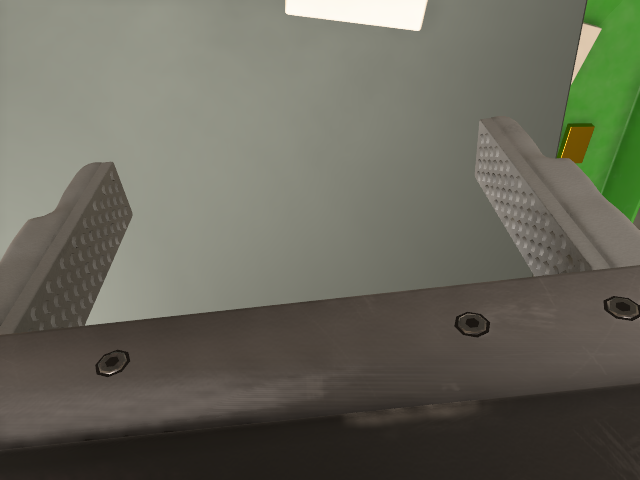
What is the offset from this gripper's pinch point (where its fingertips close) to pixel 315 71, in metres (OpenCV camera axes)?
(0.003, -0.096, 0.202)

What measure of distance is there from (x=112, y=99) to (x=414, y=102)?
217 millimetres

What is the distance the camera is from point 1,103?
366 millimetres

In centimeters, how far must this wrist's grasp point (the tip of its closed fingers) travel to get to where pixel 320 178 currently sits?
25.6

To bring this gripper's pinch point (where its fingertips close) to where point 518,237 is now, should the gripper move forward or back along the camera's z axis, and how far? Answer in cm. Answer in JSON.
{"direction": "back", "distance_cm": 2.9}

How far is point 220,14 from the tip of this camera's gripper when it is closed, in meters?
0.223

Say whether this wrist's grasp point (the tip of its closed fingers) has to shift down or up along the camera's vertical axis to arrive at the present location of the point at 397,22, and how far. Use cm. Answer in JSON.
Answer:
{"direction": "up", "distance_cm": 10.3}

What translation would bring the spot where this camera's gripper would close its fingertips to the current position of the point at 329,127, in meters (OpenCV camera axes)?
(0.014, -0.062, 0.228)

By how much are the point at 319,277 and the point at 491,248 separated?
6.24 inches

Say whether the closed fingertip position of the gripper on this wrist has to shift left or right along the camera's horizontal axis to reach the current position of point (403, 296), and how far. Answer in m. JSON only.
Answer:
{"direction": "right", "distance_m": 0.019}

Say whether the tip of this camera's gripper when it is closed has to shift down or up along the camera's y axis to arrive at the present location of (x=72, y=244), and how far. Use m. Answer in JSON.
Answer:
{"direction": "down", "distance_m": 0.023}

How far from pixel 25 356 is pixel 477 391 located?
0.063 m

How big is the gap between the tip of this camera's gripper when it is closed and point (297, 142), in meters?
0.240

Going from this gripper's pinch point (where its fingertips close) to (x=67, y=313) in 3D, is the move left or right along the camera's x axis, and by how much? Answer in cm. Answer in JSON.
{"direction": "left", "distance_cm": 5.2}

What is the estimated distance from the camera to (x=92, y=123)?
0.378 metres

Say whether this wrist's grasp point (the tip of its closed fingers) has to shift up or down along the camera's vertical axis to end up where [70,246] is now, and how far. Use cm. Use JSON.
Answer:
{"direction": "down", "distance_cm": 2.4}

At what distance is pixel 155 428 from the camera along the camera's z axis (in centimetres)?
6.5

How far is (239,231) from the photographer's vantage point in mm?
443

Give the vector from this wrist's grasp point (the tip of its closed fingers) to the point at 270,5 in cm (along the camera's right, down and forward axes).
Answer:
(-2.6, -13.0, 17.4)

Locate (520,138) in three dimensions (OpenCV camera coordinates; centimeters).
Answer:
(5.5, -2.8, 14.1)
